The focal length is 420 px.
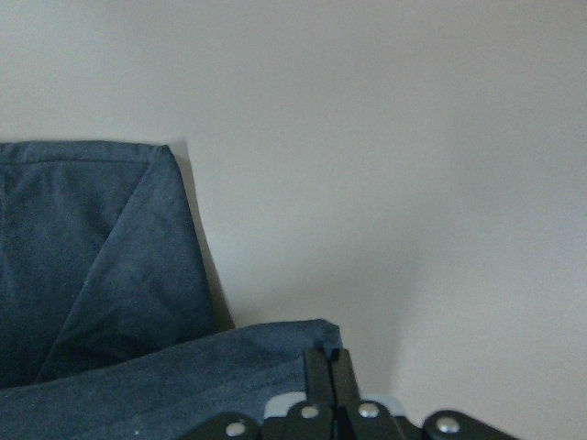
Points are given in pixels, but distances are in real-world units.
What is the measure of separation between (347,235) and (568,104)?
6.35 inches

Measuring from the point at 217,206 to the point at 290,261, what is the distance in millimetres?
67

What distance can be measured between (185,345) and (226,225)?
10.4cm

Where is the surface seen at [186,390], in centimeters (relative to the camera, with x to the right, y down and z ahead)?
(-5.0, 8.0, 19.6)

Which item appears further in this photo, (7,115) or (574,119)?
(7,115)

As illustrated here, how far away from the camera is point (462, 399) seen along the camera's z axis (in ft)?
0.822

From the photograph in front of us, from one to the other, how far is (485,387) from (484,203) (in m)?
0.110

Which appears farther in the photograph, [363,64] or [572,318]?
[363,64]

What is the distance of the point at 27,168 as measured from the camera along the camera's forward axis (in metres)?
0.332

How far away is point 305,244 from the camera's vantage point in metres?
0.286

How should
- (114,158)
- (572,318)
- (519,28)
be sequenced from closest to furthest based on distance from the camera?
(572,318) < (519,28) < (114,158)

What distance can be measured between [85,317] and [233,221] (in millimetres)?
125

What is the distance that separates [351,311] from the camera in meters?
0.272

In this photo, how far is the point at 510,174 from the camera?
10.51 inches

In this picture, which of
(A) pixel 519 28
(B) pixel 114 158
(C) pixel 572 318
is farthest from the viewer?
(B) pixel 114 158

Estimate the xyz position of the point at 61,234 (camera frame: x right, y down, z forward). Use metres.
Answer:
(-0.172, 0.012, 0.313)

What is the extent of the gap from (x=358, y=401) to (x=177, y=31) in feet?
1.022

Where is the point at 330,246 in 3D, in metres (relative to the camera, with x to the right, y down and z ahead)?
(0.024, 0.018, 0.283)

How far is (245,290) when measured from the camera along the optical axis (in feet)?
0.942

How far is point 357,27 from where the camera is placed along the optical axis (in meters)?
0.303

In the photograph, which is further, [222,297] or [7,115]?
[7,115]

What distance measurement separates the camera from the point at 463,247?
266mm

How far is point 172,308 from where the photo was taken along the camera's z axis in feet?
0.960
